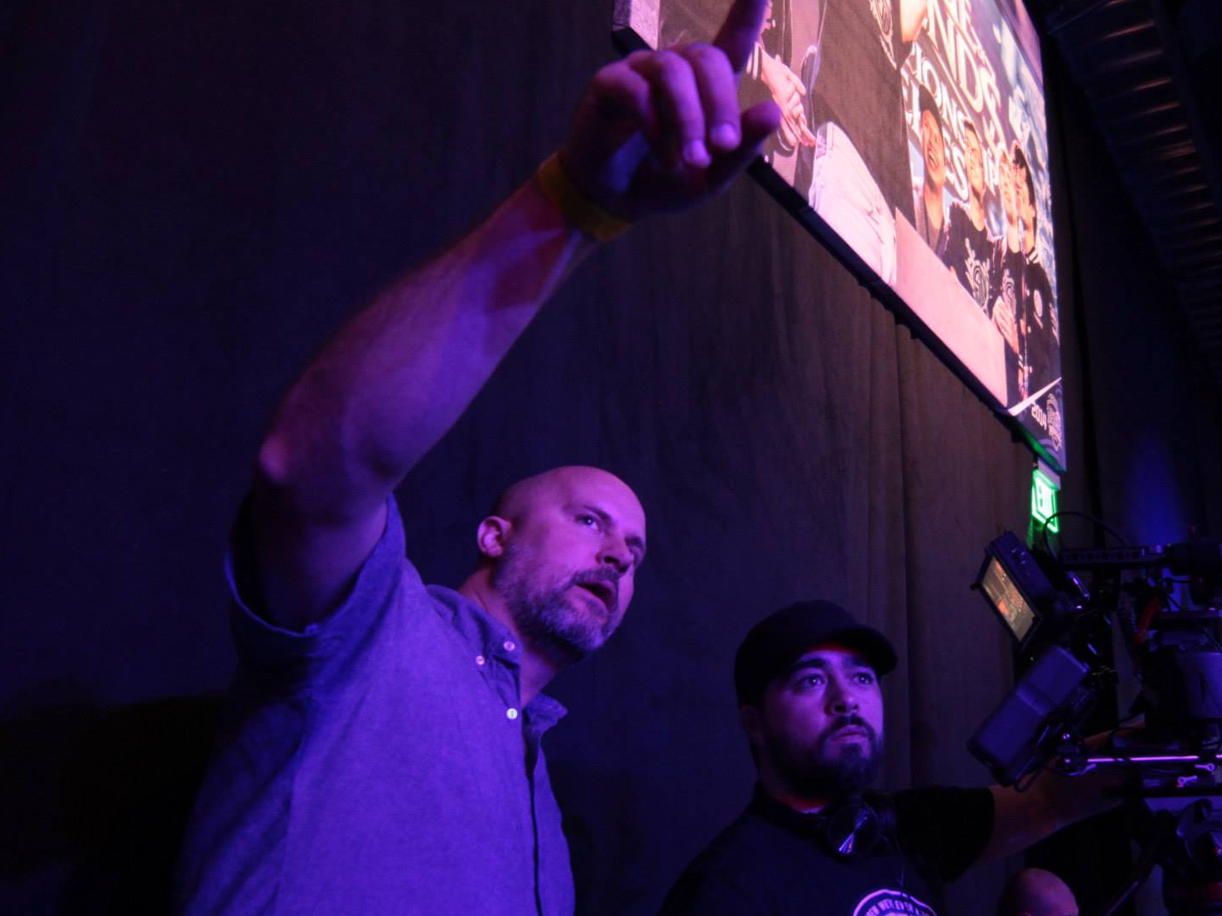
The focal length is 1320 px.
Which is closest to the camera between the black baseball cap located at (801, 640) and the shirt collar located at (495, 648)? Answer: The shirt collar
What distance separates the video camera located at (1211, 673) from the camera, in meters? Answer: Approx. 1.671 m
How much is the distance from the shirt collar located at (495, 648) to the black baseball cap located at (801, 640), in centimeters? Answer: Approx. 57.6 cm
